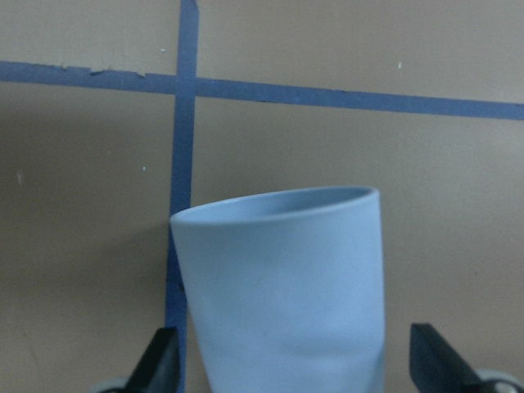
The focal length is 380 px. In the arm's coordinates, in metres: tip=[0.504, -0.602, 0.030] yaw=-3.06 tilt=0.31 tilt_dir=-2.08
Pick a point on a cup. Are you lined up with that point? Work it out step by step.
Cup: at (282, 287)
Going straight down, the gripper lands at: (291, 334)
Error right in the image ≈ -0.004 m
Error up in the image ≈ 0.019 m
Image right, in the arm's axes = (cos(yaw), sin(yaw)) = (cos(-3.06), sin(-3.06)) = (-0.997, -0.082)
Image up, in the arm's axes = (-sin(yaw), cos(yaw)) = (0.082, -0.997)
Move = error right * image right + error up * image up = -0.004 * (-0.997, -0.082) + 0.019 * (0.082, -0.997) = (0.006, -0.019) m
New position = tip + move = (0.504, -0.602) + (0.006, -0.019) = (0.510, -0.621) m
Distance to move = sqrt(0.006^2 + (-0.019)^2) = 0.01992 m
Lined up (within 0.02 m)? 0.01992 < 0.02, so yes
